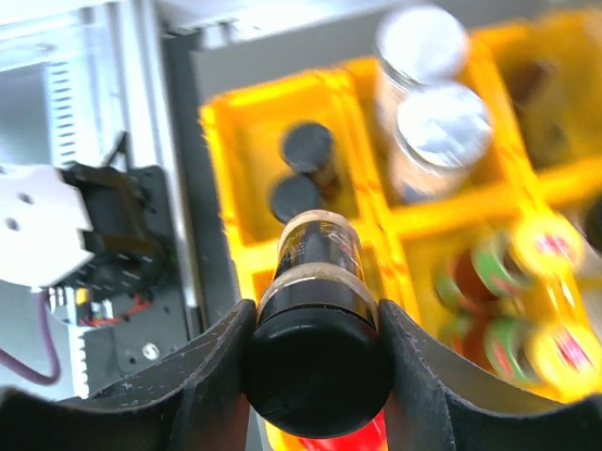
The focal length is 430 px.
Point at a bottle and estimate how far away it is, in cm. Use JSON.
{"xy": [542, 246], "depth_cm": 21.6}
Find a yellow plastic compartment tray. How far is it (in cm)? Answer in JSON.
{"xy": [246, 123], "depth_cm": 43.2}
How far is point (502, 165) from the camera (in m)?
0.345
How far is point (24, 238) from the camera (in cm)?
24.0
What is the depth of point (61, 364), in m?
0.412
